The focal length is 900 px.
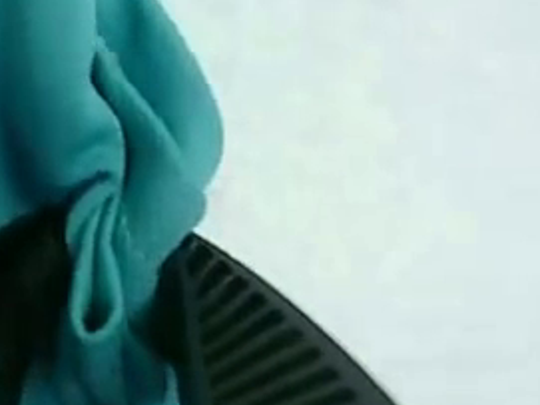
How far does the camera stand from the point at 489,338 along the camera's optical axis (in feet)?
0.540

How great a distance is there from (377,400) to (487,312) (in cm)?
7.0

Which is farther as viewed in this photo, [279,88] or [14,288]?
[279,88]

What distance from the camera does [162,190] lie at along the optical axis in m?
0.131

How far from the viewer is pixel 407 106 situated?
151mm

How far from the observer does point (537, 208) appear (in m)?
0.162

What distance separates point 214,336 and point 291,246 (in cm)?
4.5

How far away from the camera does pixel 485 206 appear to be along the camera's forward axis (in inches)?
6.26

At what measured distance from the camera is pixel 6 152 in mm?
127

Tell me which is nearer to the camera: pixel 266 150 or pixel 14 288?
pixel 14 288

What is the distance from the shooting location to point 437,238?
0.158 meters

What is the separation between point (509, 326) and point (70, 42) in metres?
0.092

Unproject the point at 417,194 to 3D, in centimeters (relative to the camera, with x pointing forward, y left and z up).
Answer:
(15.5, -2.4, 0.2)

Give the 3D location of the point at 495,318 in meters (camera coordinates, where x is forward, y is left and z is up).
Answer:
(0.164, -0.038, -0.019)

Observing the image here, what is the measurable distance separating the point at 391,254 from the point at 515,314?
26 mm

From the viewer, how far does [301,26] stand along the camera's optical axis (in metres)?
0.143

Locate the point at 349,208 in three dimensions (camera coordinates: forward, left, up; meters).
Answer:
(0.152, -0.013, -0.001)

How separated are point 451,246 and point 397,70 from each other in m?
0.032

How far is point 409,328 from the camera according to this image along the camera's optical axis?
0.159m
